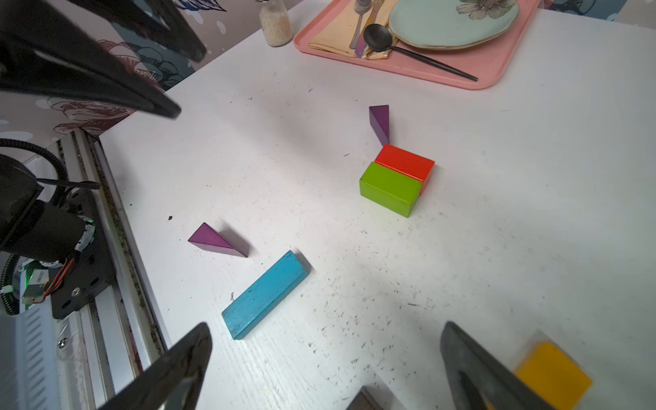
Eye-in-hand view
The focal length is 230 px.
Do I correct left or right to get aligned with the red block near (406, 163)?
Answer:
Relative to the end effector, the red block near (406, 163) falls on the right.
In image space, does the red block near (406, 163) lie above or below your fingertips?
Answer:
The red block near (406, 163) appears above the fingertips in the 2D image.
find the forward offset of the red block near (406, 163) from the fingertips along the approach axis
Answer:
The red block near (406, 163) lies ahead of the gripper tips, along the gripper axis, by 18.5 cm.
